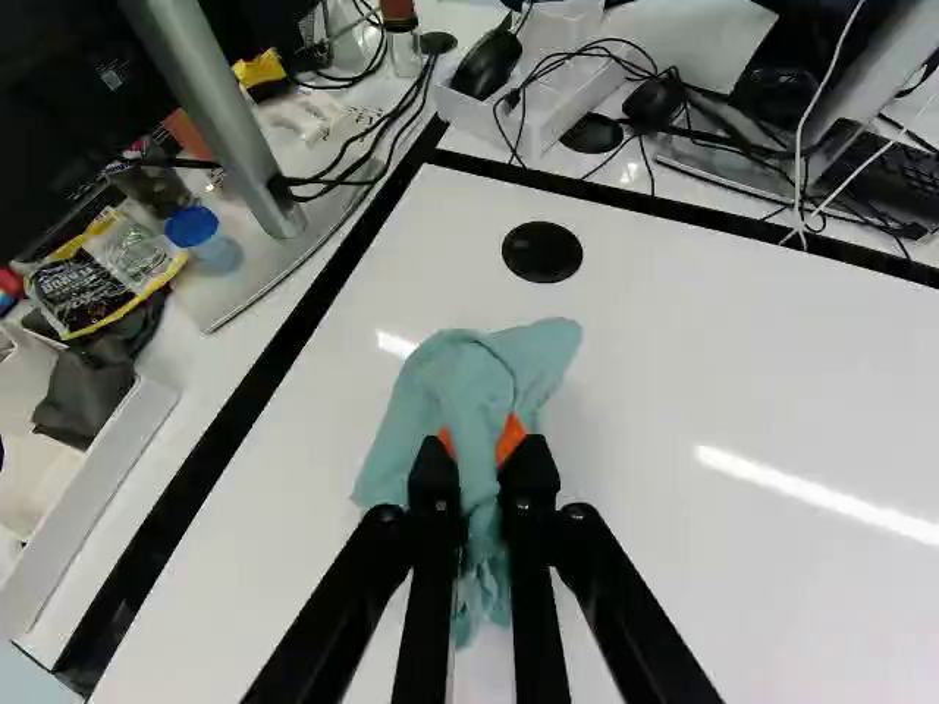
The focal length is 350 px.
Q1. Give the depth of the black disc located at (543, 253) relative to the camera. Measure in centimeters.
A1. 38.7

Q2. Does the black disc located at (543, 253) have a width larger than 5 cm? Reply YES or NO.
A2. YES

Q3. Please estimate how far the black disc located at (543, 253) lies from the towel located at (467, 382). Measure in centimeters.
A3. 28.5

